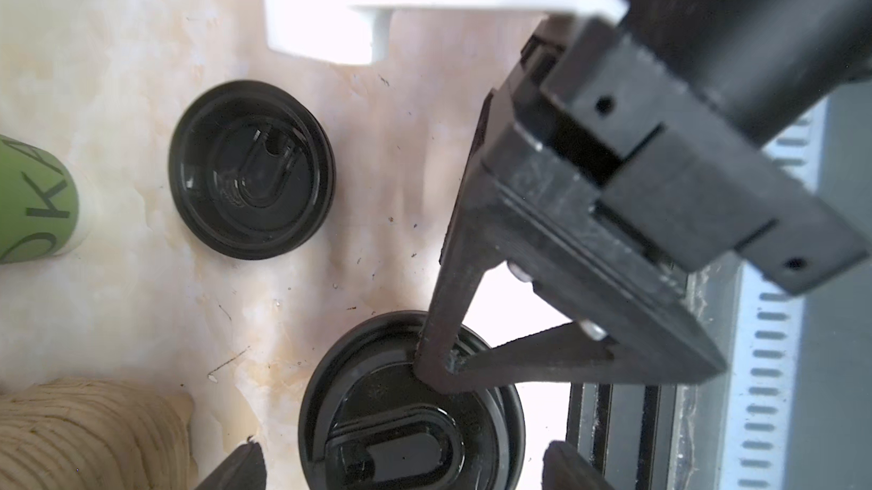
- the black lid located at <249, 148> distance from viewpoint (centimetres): 21
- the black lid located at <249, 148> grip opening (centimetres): 9
